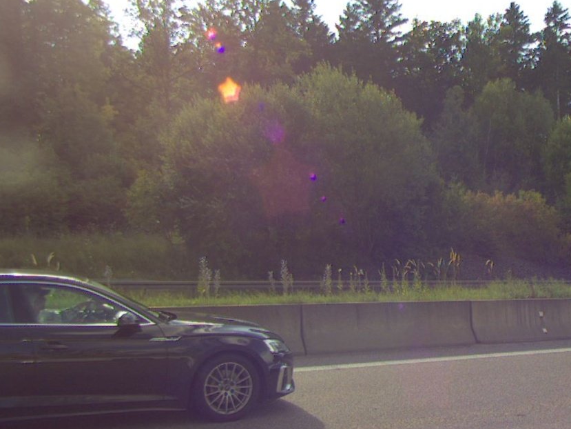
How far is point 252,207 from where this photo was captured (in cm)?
3434

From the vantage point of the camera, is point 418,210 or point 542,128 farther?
point 542,128

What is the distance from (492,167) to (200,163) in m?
40.5

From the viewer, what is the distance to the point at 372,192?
3633cm

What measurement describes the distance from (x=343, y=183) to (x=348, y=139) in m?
2.80

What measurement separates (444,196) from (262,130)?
1458 centimetres

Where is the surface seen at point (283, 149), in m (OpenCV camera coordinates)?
(0.00, -3.08, 34.27)

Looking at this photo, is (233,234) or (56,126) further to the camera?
(56,126)

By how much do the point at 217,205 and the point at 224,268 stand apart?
3.82 m

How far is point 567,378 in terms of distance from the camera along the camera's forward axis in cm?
829

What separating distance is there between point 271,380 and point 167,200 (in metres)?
25.9

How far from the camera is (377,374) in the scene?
8507mm

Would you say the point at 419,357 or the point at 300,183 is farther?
the point at 300,183

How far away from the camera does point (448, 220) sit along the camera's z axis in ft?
142

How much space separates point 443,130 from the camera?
6603 centimetres

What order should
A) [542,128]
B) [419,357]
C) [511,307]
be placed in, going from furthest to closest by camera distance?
[542,128]
[511,307]
[419,357]

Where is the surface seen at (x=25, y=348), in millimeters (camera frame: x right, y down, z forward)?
(-2046, 1037, 5666)

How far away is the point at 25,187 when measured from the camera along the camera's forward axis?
39.0 metres

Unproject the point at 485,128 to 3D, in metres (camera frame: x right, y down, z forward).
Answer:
(20.60, -8.49, 68.37)

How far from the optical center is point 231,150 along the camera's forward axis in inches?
1287

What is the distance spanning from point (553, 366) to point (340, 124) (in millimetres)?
26136

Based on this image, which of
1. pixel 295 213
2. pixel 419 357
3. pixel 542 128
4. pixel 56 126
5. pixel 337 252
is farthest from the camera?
pixel 542 128

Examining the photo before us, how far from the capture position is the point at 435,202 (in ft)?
139
